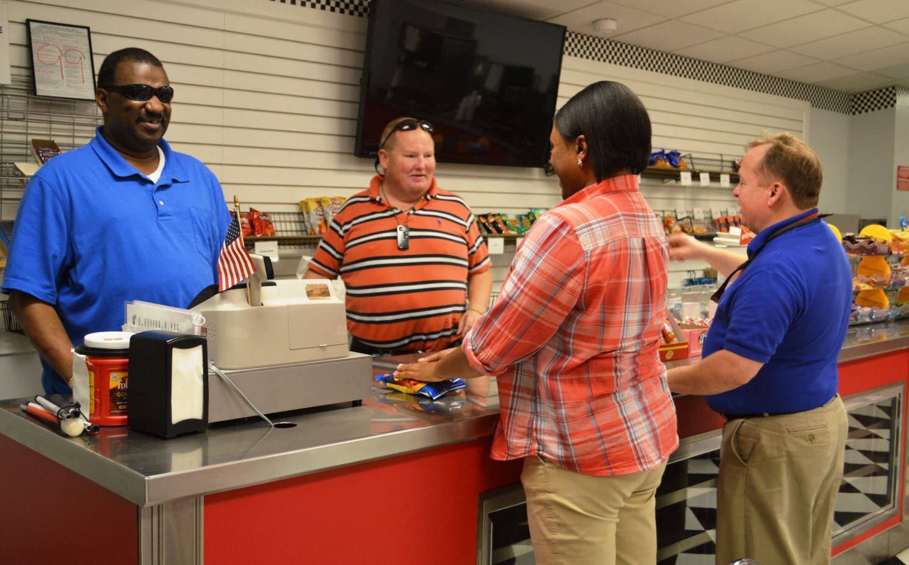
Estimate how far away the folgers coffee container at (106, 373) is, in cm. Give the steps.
Endpoints: (104, 331), (98, 426)
True size: about 21.4 cm
Size in pixels = sqrt((104 - 98)^2 + (426 - 331)^2) = 95 px
Focal length: about 760 px
Distance = focal length * true size / size in pixels = 760 * 21.4 / 95 = 171.2 cm
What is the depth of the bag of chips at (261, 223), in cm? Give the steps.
Endpoints: (257, 210), (257, 236)
True size: about 15.7 cm
Size in pixels = 236 - 210 = 26 px
Distance = focal length * true size / size in pixels = 760 * 15.7 / 26 = 458.9 cm
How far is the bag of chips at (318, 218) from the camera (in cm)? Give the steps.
Endpoints: (315, 197), (319, 235)
True size: about 23.7 cm
Size in pixels = sqrt((319 - 315)^2 + (235 - 197)^2) = 38 px
Distance = focal length * true size / size in pixels = 760 * 23.7 / 38 = 474.0 cm
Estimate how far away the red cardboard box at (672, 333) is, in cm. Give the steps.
Endpoints: (669, 311), (662, 361)
True size: about 18.6 cm
Size in pixels = sqrt((669 - 662)^2 + (361 - 311)^2) = 50 px
Distance = focal length * true size / size in pixels = 760 * 18.6 / 50 = 282.7 cm
